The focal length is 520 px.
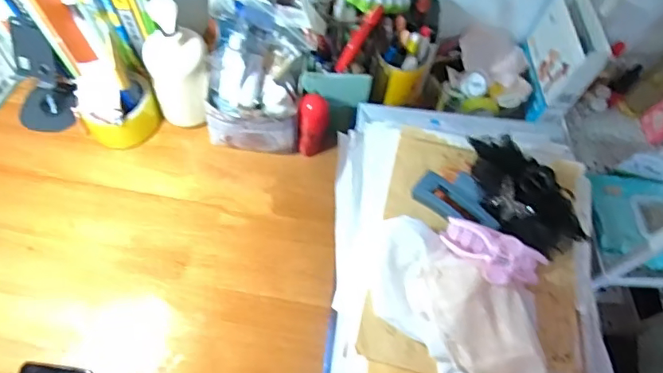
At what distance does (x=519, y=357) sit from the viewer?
16.86 inches

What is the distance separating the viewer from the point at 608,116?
725mm

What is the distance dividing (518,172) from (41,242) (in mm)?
534

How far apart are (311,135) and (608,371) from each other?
0.39 metres

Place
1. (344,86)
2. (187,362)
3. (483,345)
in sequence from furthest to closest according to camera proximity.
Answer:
(344,86) → (187,362) → (483,345)

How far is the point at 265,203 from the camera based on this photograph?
2.135 feet

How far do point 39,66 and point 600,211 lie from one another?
2.294ft

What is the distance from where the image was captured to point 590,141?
0.71 meters

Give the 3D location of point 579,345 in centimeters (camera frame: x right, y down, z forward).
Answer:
(22.2, 14.2, 48.3)

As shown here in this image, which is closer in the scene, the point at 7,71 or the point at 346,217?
the point at 346,217

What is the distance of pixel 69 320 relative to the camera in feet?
1.85

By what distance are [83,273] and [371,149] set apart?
361mm

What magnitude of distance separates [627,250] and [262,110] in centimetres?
43.6

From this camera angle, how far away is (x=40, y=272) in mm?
580

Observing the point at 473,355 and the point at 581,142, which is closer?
the point at 473,355

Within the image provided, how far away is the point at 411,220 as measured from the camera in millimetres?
507

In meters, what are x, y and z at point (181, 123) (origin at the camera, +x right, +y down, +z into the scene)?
(-0.199, -0.083, 0.675)

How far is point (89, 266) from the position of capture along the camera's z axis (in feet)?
1.94

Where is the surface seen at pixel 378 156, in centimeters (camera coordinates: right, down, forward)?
(5.2, -3.4, 57.8)

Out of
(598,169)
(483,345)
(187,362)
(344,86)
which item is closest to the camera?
(483,345)

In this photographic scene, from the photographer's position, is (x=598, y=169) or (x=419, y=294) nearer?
(x=419, y=294)

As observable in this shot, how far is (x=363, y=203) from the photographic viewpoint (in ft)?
1.81
